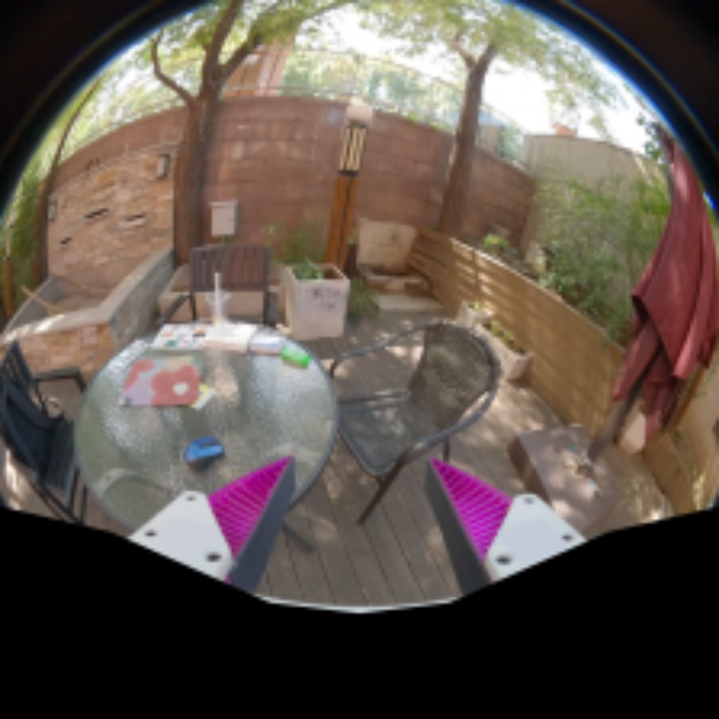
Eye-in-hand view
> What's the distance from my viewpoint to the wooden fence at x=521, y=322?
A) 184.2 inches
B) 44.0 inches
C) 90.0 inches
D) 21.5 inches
C) 90.0 inches
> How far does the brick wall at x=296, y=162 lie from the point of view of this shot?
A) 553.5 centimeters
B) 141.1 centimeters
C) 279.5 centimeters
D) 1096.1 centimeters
C) 279.5 centimeters
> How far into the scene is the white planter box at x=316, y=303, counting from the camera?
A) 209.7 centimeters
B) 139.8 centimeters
A) 209.7 centimeters
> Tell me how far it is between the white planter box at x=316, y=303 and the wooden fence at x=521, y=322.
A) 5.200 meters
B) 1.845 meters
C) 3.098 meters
B) 1.845 meters
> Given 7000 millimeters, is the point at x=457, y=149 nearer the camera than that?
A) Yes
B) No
A) Yes
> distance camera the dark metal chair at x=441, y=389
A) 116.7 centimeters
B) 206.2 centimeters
A) 116.7 centimeters
